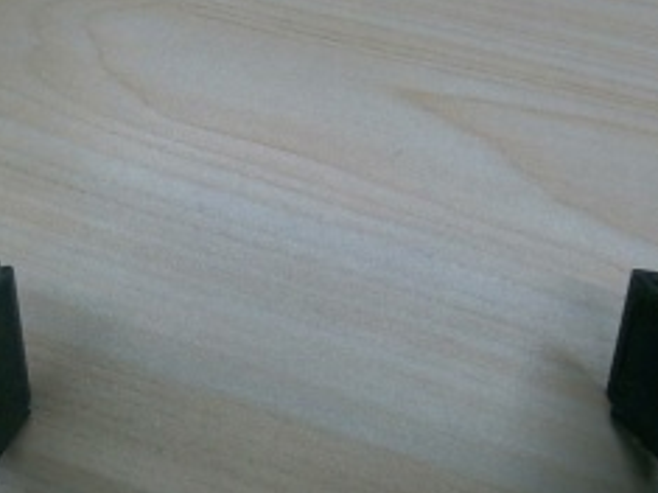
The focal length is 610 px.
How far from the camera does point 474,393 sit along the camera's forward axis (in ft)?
0.33

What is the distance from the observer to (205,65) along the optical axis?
0.13 metres

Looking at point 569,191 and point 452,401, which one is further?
point 569,191

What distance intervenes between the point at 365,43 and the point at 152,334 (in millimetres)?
78

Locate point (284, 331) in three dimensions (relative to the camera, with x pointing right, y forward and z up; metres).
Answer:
(-0.008, 0.103, -0.014)

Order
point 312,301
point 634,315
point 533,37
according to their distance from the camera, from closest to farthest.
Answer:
point 634,315, point 312,301, point 533,37

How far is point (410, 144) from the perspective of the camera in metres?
0.12

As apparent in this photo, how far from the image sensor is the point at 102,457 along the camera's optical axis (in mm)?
90

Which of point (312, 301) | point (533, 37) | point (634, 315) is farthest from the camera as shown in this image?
point (533, 37)

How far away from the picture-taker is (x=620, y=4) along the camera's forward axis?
147mm

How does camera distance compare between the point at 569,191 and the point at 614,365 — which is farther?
the point at 569,191

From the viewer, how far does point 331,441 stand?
9.5cm

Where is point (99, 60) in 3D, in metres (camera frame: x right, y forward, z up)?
(-0.049, 0.126, 0.040)

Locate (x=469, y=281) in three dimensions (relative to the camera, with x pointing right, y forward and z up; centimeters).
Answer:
(2.4, 11.0, -0.6)

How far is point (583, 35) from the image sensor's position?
14.2cm

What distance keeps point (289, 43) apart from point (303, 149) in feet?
0.09

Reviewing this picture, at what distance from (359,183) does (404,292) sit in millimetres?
23

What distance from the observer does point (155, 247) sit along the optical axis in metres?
0.11

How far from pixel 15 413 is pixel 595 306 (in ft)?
0.31

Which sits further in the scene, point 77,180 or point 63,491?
point 77,180

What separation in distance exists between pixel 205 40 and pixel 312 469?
91mm

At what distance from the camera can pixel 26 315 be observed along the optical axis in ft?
0.32

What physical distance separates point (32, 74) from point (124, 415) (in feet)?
0.25
